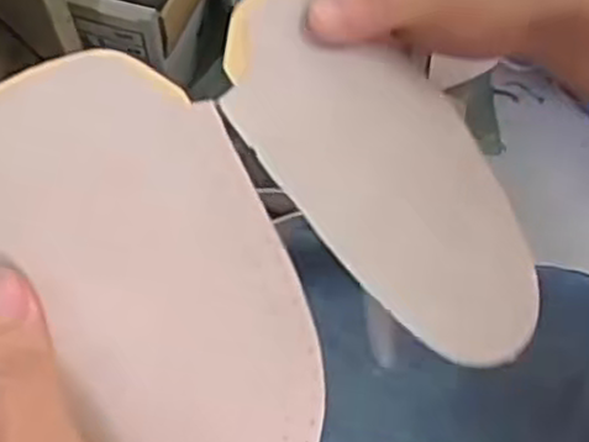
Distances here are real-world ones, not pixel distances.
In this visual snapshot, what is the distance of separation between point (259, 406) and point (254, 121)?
84 millimetres

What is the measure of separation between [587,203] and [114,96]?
1.03 m

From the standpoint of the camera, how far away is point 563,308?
1.651 feet

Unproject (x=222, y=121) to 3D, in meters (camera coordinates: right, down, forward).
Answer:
(-0.022, -0.031, 0.253)

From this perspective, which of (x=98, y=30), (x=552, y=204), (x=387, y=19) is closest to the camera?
(x=387, y=19)

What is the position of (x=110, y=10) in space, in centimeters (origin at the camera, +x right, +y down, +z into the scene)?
(-22.9, -26.2, 100.4)

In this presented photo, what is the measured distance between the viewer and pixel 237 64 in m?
0.26

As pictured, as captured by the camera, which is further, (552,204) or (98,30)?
(552,204)

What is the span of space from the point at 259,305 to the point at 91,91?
0.08 meters

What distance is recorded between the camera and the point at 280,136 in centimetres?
26.2

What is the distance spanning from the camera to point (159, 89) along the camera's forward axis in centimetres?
24.5

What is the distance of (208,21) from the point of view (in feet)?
3.88

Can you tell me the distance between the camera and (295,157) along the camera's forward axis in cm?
26.2

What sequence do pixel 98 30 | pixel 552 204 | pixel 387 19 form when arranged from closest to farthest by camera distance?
1. pixel 387 19
2. pixel 98 30
3. pixel 552 204

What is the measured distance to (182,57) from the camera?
1194 millimetres

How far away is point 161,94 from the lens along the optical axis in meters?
0.24

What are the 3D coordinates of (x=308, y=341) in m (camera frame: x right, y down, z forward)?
(0.004, 0.035, 0.253)

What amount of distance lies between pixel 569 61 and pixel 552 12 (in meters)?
0.04

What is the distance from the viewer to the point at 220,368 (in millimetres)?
247

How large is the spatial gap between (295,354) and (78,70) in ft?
0.34
